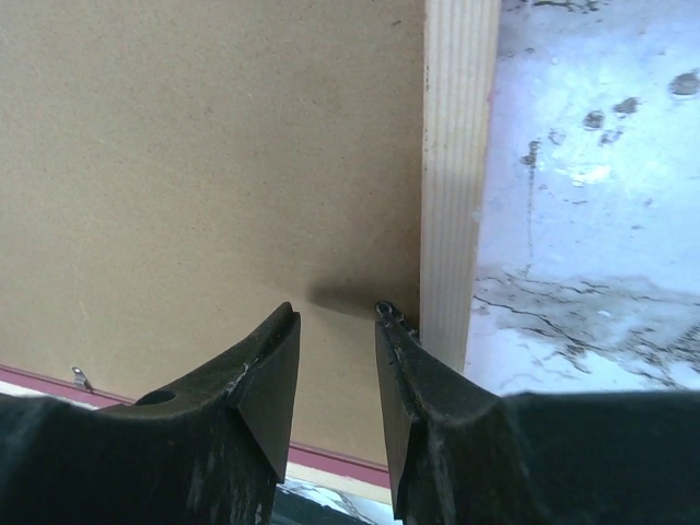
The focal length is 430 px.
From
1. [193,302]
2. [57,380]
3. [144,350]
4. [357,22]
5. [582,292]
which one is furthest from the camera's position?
[57,380]

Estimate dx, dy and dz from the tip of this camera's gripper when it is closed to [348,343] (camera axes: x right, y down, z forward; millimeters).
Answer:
(4, 13, 28)

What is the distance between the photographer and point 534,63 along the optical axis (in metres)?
0.105

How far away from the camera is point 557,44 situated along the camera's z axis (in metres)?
0.101

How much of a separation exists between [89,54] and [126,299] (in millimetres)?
112

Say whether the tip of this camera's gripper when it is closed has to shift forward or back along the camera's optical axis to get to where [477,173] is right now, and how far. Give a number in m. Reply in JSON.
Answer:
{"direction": "back", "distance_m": 0.034}

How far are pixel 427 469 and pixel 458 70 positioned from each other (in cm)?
8.9

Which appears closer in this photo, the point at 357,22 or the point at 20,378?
the point at 357,22

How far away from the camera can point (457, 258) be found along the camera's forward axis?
131mm

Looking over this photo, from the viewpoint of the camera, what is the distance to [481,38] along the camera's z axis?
0.097 meters

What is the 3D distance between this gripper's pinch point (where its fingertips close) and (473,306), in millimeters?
48

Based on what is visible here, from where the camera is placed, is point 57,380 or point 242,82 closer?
point 242,82

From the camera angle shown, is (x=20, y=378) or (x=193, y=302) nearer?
(x=193, y=302)

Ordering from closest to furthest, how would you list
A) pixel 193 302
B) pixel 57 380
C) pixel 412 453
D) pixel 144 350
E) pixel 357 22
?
pixel 412 453, pixel 357 22, pixel 193 302, pixel 144 350, pixel 57 380

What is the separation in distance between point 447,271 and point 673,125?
0.223 ft

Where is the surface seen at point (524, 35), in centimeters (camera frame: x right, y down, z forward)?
(4.1, -5.5, 10.2)

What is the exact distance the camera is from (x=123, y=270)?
0.643ft

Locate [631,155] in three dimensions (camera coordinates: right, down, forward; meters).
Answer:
(0.072, -0.028, 0.109)

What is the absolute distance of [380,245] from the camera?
0.147 m

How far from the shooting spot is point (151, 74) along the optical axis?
0.139 m

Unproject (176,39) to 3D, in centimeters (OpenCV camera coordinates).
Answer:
(-5.4, -6.9, 13.0)

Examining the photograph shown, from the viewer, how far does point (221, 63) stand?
13.0 cm

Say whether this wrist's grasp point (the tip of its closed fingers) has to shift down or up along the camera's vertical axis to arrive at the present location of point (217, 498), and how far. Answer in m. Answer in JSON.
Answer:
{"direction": "down", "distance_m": 0.018}

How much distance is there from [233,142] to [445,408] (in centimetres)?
11.3

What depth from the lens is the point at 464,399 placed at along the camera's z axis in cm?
7.5

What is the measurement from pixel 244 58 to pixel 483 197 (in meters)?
0.083

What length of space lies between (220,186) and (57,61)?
2.73 inches
